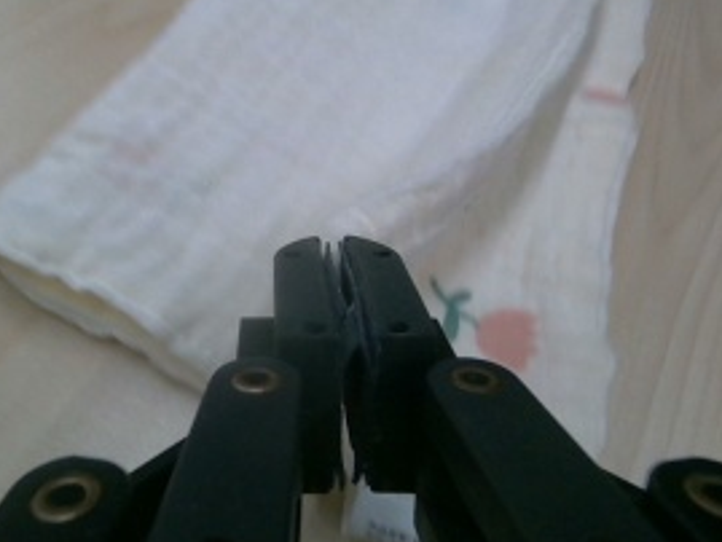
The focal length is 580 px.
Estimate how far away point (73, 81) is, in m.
0.18
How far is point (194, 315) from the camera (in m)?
0.13
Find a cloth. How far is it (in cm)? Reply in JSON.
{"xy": [374, 95], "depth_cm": 18.5}
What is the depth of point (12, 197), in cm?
15.2
